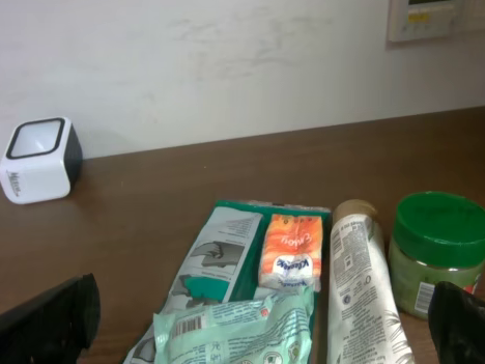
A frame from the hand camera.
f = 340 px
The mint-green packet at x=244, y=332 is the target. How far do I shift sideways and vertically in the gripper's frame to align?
0.9 centimeters to the left, 12.4 centimeters down.

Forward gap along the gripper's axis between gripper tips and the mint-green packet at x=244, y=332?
9.5 centimeters.

